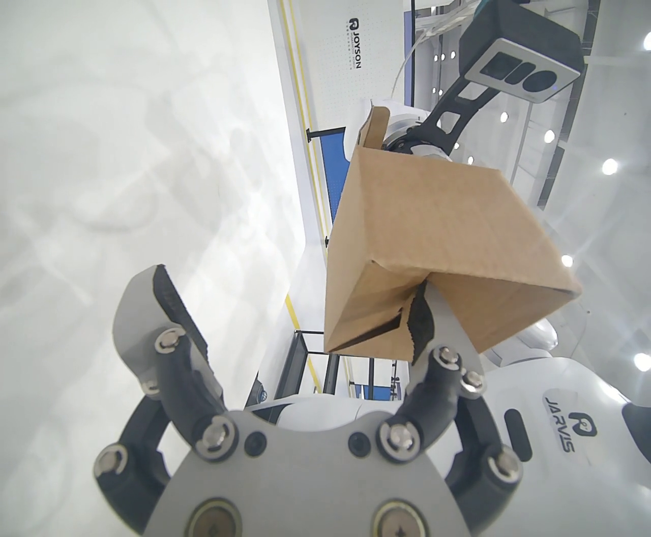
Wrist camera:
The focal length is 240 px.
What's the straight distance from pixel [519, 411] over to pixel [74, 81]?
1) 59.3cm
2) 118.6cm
1)

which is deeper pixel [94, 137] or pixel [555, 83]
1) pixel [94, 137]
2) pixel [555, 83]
1)

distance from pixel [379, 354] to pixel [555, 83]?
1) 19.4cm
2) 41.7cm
1)

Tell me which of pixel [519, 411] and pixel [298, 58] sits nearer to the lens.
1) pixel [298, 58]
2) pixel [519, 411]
2)

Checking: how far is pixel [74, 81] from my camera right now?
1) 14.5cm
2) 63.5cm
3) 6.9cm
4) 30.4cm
1)

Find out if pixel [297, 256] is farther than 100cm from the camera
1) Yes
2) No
2)

